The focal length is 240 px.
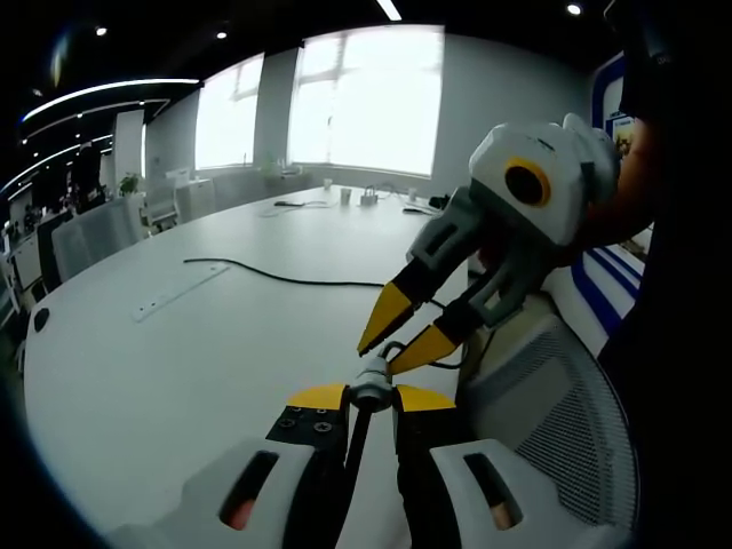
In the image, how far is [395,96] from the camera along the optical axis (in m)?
2.102

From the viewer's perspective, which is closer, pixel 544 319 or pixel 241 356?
pixel 544 319

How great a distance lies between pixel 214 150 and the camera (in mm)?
3274

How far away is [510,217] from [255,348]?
1.236 ft

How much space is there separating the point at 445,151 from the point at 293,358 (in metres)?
2.432

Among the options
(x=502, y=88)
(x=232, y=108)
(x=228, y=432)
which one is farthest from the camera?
(x=232, y=108)

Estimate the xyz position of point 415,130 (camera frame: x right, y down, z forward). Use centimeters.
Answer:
(48.2, -155.6, 219.9)

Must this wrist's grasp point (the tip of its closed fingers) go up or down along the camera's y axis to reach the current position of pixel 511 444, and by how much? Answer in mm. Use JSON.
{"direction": "down", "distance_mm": 131}

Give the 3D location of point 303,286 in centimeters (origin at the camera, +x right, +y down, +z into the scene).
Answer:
(-14.8, 1.9, 52.7)

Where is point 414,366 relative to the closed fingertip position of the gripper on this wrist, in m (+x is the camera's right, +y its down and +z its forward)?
(0.024, -0.004, 0.026)

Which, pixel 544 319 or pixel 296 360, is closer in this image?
pixel 544 319

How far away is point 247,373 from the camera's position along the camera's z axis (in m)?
0.299

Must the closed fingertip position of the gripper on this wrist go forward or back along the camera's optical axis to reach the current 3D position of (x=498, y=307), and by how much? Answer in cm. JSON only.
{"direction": "forward", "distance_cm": 2.0}

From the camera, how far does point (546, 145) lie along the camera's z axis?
84 millimetres

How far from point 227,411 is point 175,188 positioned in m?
3.696

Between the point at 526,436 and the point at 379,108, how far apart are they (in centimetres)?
291.1

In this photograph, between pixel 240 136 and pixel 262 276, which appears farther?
pixel 240 136

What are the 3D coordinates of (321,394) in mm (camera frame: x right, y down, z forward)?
(-21, 52, 98)

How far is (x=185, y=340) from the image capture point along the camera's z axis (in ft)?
1.060

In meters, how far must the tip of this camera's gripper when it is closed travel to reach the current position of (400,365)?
0.032

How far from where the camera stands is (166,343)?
0.996 ft

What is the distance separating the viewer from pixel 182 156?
350.5cm

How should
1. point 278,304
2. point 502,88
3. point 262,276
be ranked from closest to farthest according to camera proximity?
1. point 278,304
2. point 262,276
3. point 502,88

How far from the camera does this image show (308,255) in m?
0.679

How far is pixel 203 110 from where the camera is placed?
3.045 metres

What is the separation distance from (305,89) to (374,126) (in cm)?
119.2

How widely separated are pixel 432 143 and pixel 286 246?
2167 mm
